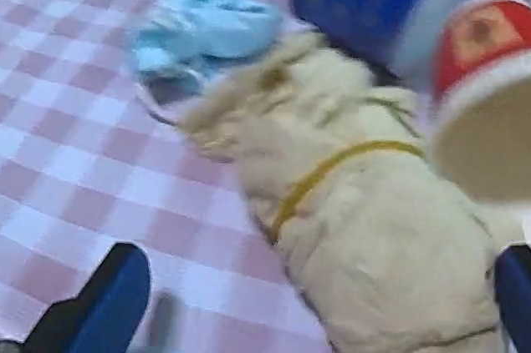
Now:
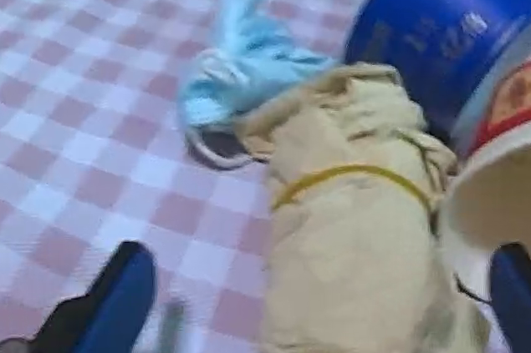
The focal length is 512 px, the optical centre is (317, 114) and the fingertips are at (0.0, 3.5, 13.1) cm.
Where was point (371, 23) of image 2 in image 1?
out of view
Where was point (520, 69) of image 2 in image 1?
[474, 10]
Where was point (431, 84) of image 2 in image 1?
[368, 16]
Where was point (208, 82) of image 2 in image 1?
[155, 30]
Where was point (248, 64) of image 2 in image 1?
[195, 14]
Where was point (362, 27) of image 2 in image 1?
out of view
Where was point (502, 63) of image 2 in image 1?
out of view
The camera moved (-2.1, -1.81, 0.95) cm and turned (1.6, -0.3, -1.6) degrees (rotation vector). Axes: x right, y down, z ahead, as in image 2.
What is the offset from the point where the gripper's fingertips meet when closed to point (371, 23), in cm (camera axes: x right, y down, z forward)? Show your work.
Same point in image 1: out of view, so can't triangulate
Depth ≈ 18.4 cm
Right of the camera = (x − centre x) × depth / focal length = (371 − 317) × 18.4 / 512 = 1.9 cm
Down from the camera = (y − centre y) × depth / focal length = (23 − 114) × 18.4 / 512 = -3.3 cm
From the fingertips = (right, down, depth) − fingertips = (1.9, -3.3, 18.4) − (0.0, 3.5, 13.1) = (1.9, -6.8, 5.3) cm
If I closed now, would that point be between the fingertips? no
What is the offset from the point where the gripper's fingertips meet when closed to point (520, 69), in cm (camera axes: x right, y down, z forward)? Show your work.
Same point in image 1: (474, 10)
Lens distortion: too large to triangulate
Depth ≈ 17.5 cm
Right of the camera ≈ 7.4 cm
Down from the camera ≈ -1.6 cm
From the fingertips = (right, down, depth) − fingertips = (7.4, -1.6, 17.5) − (0.0, 3.5, 13.1) = (7.4, -5.1, 4.4) cm
If I closed now, would that point be between the fingertips? no
